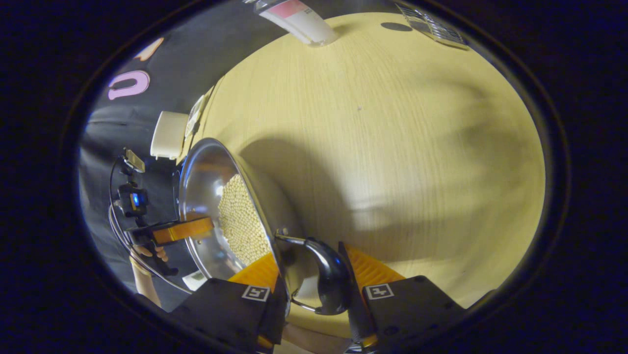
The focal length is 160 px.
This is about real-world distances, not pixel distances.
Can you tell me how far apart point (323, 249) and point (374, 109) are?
0.152 m

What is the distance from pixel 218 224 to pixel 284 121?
0.267 meters

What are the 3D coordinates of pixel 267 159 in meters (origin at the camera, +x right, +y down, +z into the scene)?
(-0.068, -0.035, 0.216)

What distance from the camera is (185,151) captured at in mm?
493

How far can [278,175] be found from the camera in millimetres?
205

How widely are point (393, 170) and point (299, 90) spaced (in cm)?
17.2

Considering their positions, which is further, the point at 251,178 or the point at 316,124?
the point at 316,124

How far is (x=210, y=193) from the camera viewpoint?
0.839ft

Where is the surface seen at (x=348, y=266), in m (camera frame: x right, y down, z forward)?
(0.022, 0.063, 0.087)

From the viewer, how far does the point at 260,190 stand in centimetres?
12.1

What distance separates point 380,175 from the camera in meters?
0.140

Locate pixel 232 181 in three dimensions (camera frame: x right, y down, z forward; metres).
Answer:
(-0.140, 0.001, 0.242)

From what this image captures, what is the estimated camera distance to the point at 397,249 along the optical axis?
12.9 cm

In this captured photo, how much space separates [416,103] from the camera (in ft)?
0.379

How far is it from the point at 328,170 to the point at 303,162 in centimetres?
3.4

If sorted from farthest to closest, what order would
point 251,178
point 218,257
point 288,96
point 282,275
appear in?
point 218,257 > point 288,96 > point 251,178 > point 282,275

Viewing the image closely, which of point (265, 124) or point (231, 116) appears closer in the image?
point (265, 124)

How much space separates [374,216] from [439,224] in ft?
0.228

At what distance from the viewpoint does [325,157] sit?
0.556 ft

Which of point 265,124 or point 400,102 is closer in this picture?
point 400,102

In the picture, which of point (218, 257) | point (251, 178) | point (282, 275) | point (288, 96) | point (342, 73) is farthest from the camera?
point (218, 257)

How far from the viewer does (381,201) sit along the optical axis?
14.0 centimetres

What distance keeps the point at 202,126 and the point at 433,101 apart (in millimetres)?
575
